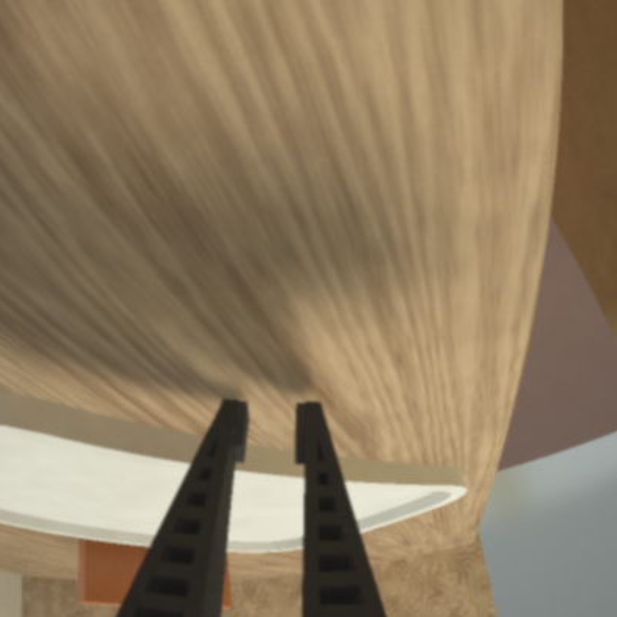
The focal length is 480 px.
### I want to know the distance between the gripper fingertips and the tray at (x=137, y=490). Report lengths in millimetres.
about 105 mm

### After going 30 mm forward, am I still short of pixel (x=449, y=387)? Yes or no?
no

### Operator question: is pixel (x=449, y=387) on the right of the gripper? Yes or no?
yes

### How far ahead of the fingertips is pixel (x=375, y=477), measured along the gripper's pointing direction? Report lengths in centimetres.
about 2.2 cm

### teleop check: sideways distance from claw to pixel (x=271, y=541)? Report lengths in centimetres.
2.3 cm to the left

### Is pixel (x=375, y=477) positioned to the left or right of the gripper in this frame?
right

